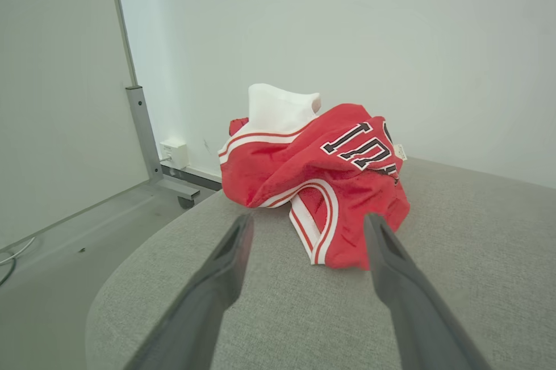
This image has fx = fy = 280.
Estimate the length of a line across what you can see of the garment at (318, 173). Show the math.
Real span ≈ 25.1 cm
Endpoints: (230, 124), (402, 221)
Apparent span = sqrt((402 - 230)^2 + (221 - 124)^2) = 197 px
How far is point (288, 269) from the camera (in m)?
0.270
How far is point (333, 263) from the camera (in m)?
0.253
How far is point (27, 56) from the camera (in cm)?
58.0
